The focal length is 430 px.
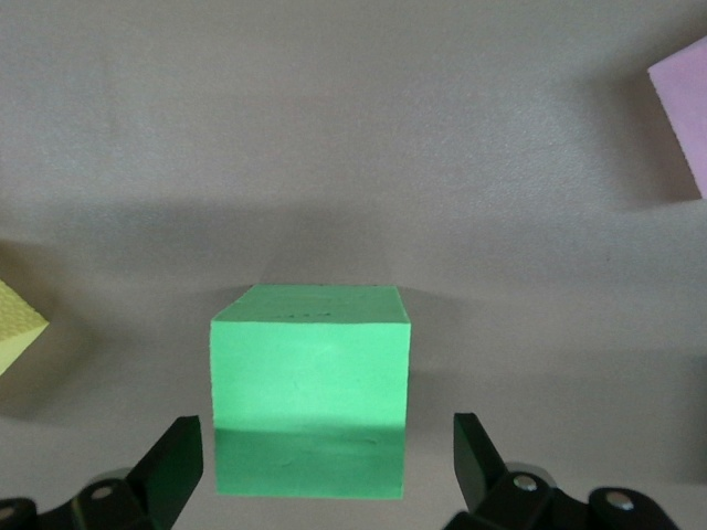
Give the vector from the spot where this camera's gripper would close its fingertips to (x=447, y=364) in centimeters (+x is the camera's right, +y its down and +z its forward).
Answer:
(5.2, -1.6, 2.8)

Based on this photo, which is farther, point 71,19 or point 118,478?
point 71,19

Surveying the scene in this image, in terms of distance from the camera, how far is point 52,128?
17.9 centimetres

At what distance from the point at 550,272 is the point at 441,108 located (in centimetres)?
8.4

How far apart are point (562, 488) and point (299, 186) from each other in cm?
18.6

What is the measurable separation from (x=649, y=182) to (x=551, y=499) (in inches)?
5.56

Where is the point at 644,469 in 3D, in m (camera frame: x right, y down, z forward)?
(0.135, 0.095, 0.198)

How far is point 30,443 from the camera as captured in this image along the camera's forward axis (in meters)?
0.203

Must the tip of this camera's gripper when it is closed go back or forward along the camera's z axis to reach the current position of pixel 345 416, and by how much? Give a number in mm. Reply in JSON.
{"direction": "back", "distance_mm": 34}

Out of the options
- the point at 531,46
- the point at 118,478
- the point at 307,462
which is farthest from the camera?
the point at 531,46

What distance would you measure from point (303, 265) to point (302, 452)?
7.9cm

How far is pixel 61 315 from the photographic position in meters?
0.192

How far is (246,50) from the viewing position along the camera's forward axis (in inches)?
6.77

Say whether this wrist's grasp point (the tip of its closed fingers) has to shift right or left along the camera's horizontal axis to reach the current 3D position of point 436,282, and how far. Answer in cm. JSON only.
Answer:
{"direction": "right", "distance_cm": 4.6}

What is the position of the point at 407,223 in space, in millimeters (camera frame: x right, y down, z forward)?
(22, -18, 182)

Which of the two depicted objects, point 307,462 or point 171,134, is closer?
point 307,462

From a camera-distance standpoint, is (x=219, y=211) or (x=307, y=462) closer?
(x=307, y=462)

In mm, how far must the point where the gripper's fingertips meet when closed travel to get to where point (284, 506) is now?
74

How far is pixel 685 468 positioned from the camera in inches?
7.78

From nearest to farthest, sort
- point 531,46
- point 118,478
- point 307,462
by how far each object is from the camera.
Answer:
point 118,478 → point 307,462 → point 531,46

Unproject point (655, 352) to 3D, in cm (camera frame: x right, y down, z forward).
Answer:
(13.4, 3.8, 18.9)

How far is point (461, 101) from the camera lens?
17.3 cm

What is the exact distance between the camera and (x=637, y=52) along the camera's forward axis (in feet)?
0.553

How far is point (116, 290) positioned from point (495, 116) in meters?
0.180

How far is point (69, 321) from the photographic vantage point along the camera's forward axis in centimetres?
19.3

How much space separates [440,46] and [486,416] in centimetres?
16.1

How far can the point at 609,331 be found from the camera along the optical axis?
188 millimetres
